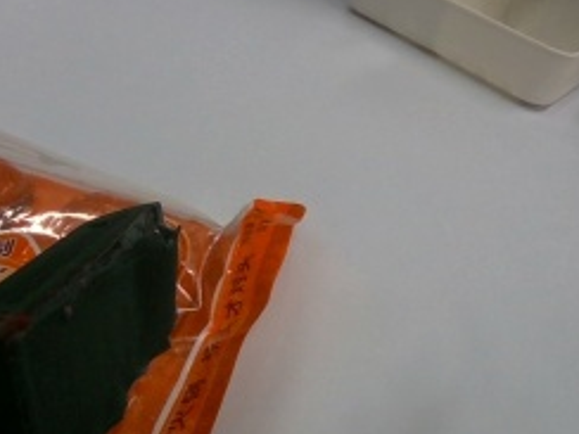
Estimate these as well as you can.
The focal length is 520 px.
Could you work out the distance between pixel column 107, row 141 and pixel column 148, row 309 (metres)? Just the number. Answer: 0.205
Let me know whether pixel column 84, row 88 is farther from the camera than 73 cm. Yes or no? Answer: No.
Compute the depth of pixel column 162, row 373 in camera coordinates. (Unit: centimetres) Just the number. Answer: 16.8
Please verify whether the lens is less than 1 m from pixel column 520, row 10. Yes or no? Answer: Yes.
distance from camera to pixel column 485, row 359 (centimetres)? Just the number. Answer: 20.3
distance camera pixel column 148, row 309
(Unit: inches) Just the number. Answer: 3.3
